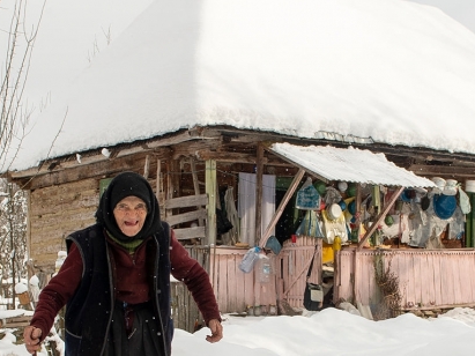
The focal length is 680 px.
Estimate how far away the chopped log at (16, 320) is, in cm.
691.4
